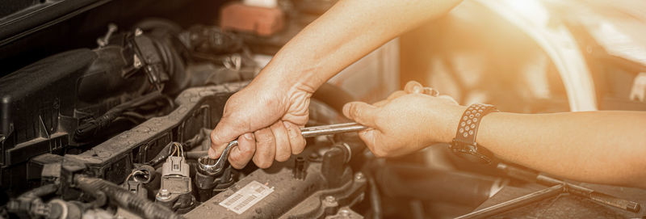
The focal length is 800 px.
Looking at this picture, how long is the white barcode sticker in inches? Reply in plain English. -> close to 2.1 inches
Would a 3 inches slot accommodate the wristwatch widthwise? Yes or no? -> Yes.
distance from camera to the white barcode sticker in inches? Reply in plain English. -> Maybe 33.7 inches.
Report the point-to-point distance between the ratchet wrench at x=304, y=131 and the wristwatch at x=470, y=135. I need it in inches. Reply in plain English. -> ~7.6 inches
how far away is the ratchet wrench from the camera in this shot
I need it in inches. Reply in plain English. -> About 36.3 inches.
